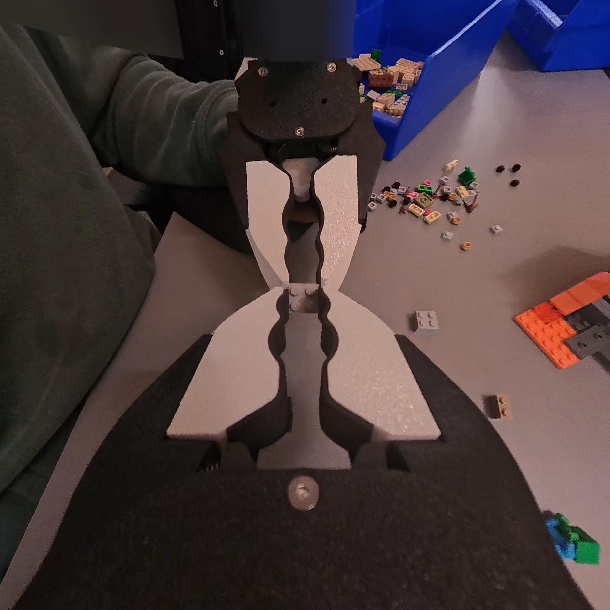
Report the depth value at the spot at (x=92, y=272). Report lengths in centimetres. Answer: 20.6 cm
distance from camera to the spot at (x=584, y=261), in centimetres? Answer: 24.7 cm
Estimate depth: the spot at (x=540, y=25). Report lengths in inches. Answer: 15.1 in
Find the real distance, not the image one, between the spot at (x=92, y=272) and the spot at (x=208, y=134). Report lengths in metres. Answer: 0.163 m
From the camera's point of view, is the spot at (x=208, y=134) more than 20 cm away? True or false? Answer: True
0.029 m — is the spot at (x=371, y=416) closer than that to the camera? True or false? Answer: False
